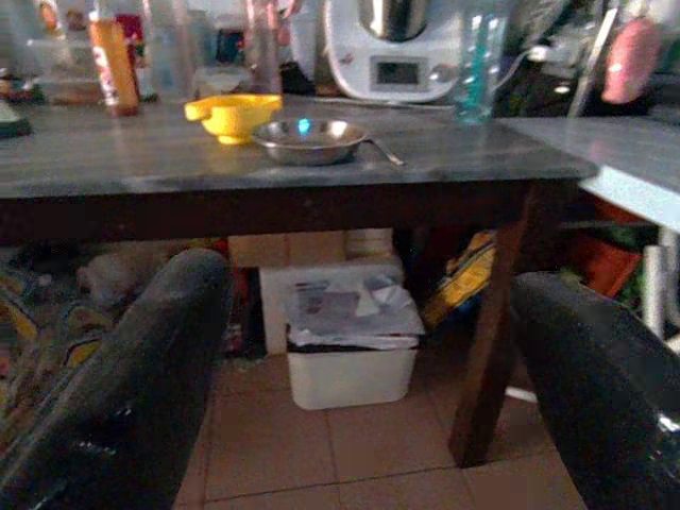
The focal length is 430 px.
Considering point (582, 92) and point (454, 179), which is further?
point (582, 92)

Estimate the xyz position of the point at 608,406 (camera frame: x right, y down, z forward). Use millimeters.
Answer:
(41, 24, 66)

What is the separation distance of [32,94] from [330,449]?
0.97 m

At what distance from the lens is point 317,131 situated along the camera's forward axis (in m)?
0.63

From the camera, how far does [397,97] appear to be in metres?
0.88

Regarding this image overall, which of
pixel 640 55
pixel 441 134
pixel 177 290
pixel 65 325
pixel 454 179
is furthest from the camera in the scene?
pixel 65 325

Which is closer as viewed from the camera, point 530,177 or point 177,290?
point 177,290

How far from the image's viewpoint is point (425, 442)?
39.37 inches

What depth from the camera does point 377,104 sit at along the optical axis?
0.90 m

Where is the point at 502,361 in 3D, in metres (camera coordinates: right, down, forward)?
(0.288, 0.205, 0.788)

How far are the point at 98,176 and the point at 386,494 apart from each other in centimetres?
81.1

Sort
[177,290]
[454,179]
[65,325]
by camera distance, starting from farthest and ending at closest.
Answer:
[65,325] → [454,179] → [177,290]

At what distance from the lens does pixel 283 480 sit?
2.993 ft

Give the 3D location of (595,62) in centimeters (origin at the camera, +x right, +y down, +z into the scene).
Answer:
(50.5, -38.1, 86.6)

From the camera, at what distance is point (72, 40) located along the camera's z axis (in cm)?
81.6

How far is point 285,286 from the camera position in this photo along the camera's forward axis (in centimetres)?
110.0

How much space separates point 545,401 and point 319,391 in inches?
39.37

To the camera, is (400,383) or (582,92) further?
(400,383)

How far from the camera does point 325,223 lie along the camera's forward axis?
22.89 inches

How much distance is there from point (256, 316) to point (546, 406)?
1168 mm

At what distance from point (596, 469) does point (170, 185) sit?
1.637ft

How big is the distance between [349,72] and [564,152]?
45.8 centimetres

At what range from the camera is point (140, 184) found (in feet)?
1.58
